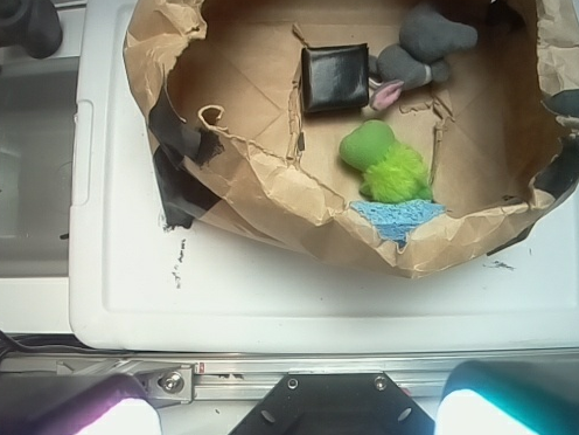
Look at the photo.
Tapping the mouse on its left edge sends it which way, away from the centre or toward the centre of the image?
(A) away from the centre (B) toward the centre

A

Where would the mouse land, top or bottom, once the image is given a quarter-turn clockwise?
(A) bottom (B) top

A

